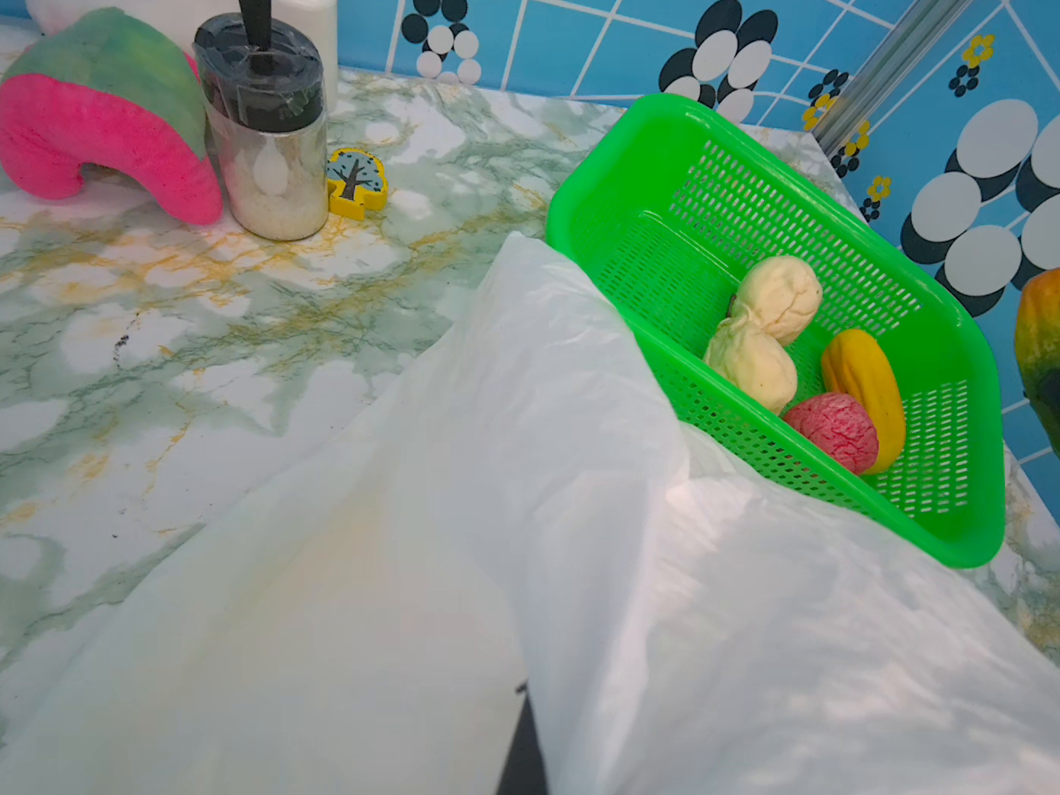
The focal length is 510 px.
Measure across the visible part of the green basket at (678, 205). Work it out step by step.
Physical size ≈ 37.6 cm
Opposite edges: (574, 172), (1003, 493)
Size in pixels = sqrt((1003 - 574)^2 + (493 - 172)^2) = 536 px
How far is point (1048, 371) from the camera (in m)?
0.30
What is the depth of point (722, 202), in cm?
49.1
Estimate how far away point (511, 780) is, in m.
0.07
